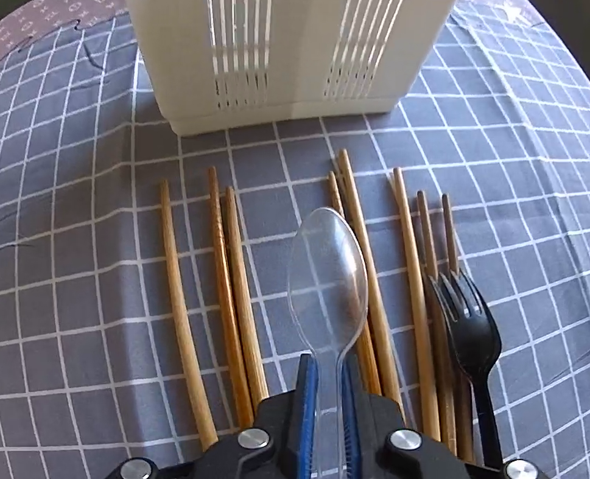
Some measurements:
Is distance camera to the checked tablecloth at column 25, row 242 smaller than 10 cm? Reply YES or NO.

NO

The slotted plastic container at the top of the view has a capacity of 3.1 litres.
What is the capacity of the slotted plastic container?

3.1 litres

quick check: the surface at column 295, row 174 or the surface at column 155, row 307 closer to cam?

The nearer one is the surface at column 155, row 307.

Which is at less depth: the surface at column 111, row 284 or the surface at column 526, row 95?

Closer: the surface at column 111, row 284

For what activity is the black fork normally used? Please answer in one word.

Eating

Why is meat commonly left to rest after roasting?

Resting allows the juices to redistribute, so that the meat remains moist when it is carved.

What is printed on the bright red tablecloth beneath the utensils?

The tablecloth is grey-blue, with white grid lines.

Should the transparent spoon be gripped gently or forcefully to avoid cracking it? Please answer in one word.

Gently

